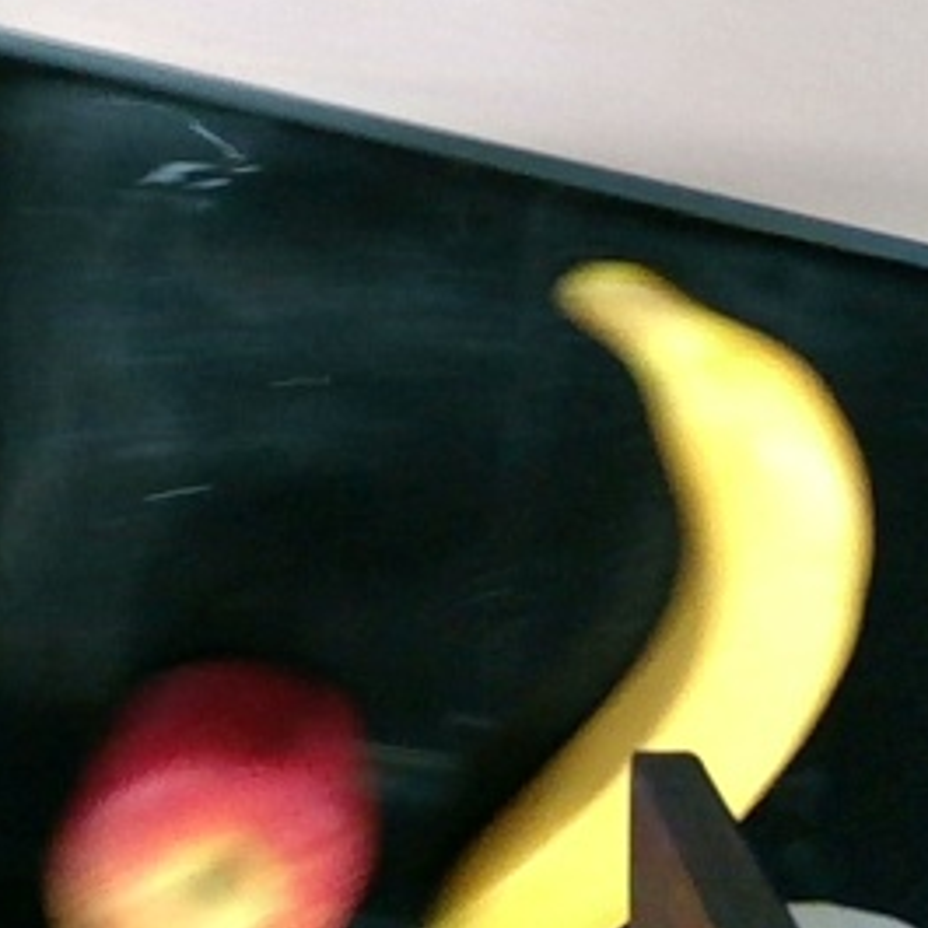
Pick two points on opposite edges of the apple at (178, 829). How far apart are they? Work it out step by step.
Physical size ≈ 7.2 cm
Edge pixels: (74, 795), (363, 891)
Size in pixels = √((363 − 74)² + (891 − 795)²) = 305 px
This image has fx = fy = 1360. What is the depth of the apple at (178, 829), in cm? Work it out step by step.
Depth = focal length × physical size ÷ size in pixels = 1360 × 7.2 ÷ 305 = 32.1 cm
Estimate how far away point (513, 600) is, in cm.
36.2
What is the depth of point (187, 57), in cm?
33.5
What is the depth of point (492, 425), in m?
0.352
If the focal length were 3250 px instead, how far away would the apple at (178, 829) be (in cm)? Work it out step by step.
Depth = focal length × physical size ÷ size in pixels = 3250 × 7.2 ÷ 305 = 76.7 cm
